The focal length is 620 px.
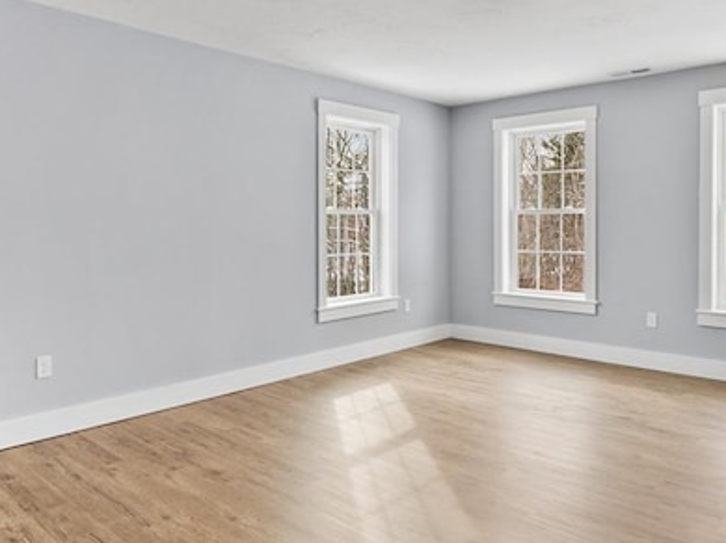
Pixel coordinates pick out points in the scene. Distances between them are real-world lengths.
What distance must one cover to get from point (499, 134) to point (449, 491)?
426 centimetres

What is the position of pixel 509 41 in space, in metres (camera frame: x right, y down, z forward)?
(1.02, -1.60, 4.25)

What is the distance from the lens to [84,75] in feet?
12.7

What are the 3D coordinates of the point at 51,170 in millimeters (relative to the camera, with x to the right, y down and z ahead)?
(-1840, -602, 3724)

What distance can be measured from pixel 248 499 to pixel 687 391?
3.41 metres

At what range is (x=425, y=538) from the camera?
2.46 m

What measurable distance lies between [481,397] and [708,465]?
1.61 meters

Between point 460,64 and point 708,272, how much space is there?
261 cm

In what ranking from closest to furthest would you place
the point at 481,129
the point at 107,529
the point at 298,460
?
the point at 107,529 → the point at 298,460 → the point at 481,129

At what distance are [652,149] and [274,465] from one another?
13.4ft

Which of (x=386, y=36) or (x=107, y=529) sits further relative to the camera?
(x=386, y=36)

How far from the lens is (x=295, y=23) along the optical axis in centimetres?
391

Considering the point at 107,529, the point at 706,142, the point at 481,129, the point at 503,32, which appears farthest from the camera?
the point at 481,129

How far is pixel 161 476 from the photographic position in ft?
10.3

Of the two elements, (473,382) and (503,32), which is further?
(473,382)

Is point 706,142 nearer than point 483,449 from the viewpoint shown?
No

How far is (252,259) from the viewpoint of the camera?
4.83m

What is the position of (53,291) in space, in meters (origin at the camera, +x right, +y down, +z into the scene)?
(-1.84, 0.11, 3.75)

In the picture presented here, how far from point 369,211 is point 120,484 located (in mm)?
3584

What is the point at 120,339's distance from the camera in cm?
408

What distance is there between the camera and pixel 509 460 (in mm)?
3263

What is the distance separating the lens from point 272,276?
4.97 metres

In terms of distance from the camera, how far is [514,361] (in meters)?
5.58
